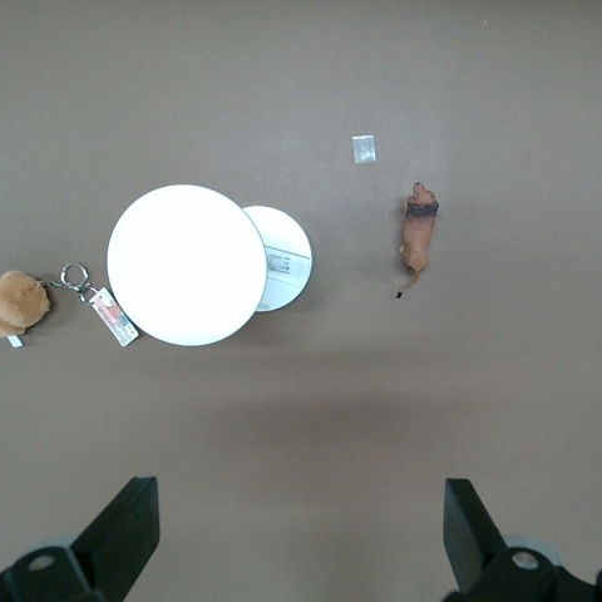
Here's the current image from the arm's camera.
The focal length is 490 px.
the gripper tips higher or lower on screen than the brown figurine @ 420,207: lower
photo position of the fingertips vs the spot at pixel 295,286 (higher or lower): lower
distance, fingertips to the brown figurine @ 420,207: 38.7cm
